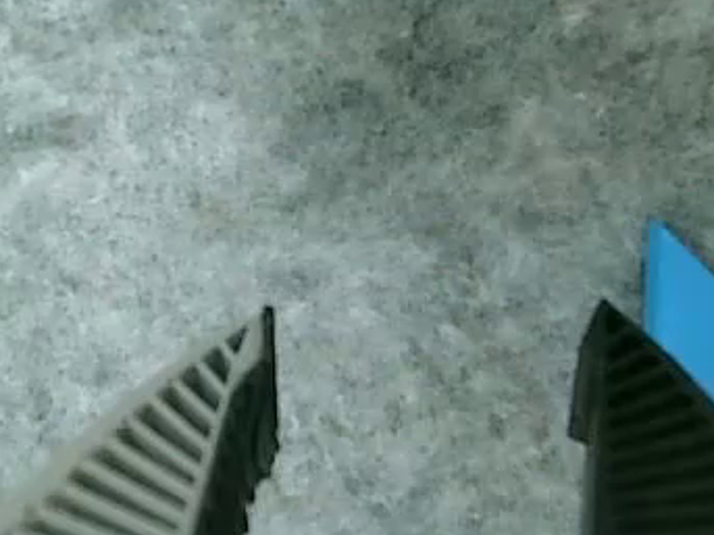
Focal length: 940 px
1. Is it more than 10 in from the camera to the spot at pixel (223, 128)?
No
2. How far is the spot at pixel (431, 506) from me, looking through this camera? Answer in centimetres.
Approximately 16.6 cm.
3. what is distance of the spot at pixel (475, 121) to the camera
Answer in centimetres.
Maybe 14.7 cm.
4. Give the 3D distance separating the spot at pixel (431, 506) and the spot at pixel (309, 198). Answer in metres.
roughly 0.059 m
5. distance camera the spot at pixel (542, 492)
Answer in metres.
The spot at pixel (542, 492) sits about 0.165 m away.
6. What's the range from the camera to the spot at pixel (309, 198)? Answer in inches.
Maybe 5.9 in.
